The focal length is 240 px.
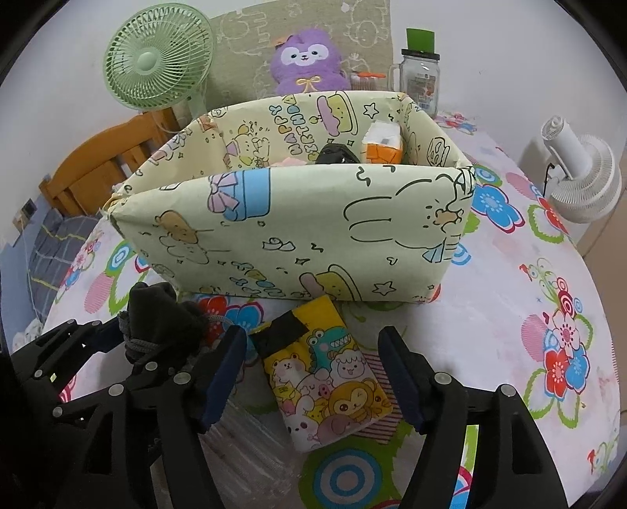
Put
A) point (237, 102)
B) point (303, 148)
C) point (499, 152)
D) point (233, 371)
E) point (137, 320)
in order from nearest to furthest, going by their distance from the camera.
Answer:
1. point (233, 371)
2. point (137, 320)
3. point (303, 148)
4. point (499, 152)
5. point (237, 102)

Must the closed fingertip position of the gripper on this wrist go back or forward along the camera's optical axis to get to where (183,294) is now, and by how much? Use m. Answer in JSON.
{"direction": "forward", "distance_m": 0.048}

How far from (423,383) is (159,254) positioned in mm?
152

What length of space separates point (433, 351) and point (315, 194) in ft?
0.382

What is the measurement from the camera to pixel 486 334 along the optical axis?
0.416 ft

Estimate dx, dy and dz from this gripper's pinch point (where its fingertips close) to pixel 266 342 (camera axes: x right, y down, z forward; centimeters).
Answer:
(-2.5, 0.3, -0.7)

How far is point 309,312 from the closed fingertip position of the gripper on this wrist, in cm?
1.3

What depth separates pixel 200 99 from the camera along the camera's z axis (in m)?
0.365

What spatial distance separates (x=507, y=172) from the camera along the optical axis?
0.237 meters

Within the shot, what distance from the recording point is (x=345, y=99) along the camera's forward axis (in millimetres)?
171

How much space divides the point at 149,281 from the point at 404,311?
0.733 ft

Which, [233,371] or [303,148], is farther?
[303,148]

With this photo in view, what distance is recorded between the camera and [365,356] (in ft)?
0.442

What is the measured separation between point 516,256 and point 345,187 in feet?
0.619

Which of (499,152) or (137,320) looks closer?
(137,320)

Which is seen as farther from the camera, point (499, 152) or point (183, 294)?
point (499, 152)

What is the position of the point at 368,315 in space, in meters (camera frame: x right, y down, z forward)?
(0.037, 0.031, 0.151)

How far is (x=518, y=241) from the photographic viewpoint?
0.167m

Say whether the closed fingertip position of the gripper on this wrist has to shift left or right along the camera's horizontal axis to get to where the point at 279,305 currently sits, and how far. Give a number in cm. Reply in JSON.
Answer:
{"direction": "left", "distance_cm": 2.3}

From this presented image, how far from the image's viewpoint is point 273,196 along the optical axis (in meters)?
0.086

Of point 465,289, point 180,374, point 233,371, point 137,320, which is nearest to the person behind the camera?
point 180,374

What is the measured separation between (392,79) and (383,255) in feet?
1.510

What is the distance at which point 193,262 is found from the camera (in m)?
0.132

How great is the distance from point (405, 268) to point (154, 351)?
144 millimetres

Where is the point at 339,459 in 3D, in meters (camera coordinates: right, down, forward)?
(0.015, 0.104, 0.100)

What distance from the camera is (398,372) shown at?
0.278 ft

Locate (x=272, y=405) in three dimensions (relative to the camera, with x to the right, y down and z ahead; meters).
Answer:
(-0.023, 0.080, 0.123)
